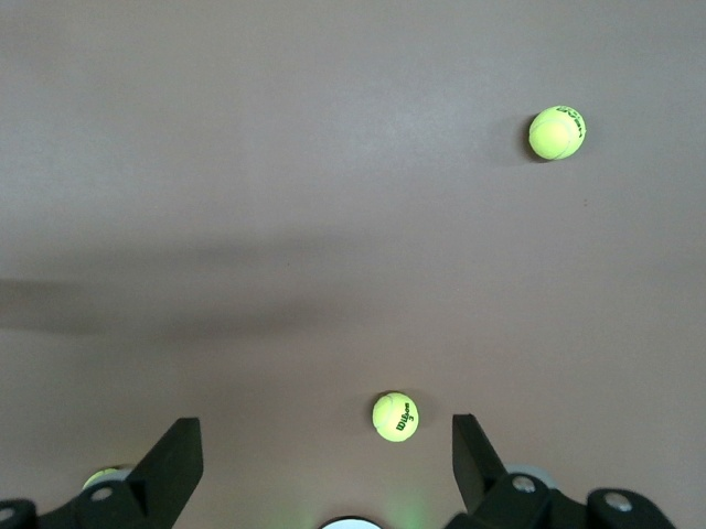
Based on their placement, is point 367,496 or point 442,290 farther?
point 367,496

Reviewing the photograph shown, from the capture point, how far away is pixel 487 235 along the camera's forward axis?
609mm

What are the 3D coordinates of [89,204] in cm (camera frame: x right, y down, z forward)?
(-36.9, -8.6, 58.8)

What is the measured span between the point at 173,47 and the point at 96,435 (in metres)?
0.590

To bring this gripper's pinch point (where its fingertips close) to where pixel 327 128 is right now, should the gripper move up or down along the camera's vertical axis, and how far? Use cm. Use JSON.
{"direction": "up", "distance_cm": 24.5}

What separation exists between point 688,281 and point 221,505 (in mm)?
814

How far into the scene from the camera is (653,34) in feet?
1.815

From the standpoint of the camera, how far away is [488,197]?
0.598 meters

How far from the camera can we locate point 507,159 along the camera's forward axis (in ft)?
1.924

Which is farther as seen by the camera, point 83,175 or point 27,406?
point 27,406

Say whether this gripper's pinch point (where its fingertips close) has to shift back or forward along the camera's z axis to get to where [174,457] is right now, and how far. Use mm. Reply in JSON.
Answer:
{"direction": "back", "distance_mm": 35}

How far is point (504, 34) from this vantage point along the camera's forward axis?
1.804ft

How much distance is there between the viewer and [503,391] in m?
0.664

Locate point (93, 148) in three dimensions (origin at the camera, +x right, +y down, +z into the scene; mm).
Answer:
(-354, -160, 571)

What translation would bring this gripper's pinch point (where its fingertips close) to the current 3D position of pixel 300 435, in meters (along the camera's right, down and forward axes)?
(-0.076, 0.210, 0.511)

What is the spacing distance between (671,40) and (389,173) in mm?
405

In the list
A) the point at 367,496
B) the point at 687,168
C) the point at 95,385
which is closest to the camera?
the point at 687,168

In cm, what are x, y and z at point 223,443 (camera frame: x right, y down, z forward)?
(-21.0, 28.3, 67.6)

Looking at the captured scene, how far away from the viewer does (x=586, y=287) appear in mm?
629

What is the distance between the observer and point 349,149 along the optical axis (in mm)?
579

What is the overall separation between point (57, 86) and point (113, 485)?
2.054ft

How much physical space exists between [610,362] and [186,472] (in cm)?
69.1

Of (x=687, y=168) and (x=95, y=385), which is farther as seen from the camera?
(x=95, y=385)

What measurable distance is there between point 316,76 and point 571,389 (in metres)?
0.602

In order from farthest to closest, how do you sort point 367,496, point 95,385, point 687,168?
point 367,496
point 95,385
point 687,168

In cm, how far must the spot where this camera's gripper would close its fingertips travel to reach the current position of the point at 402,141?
47.9

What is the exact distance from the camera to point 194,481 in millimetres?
150
